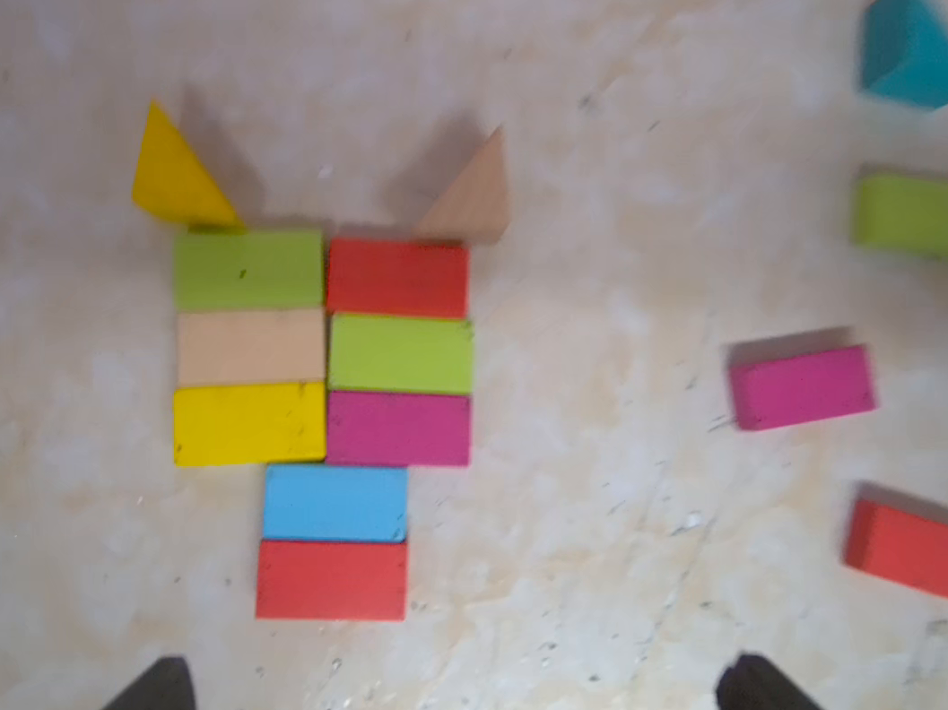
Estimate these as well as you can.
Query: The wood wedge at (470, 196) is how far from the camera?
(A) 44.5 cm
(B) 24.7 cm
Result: B
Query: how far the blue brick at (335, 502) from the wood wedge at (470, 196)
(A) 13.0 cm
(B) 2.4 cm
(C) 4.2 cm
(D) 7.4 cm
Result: A
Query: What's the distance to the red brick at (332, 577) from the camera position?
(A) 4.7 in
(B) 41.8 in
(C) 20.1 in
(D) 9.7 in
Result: D
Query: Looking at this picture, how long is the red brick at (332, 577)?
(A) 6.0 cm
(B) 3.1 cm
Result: A
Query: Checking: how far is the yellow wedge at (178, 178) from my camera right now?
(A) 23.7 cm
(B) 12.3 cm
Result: A
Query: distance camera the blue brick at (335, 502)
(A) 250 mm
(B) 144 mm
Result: A
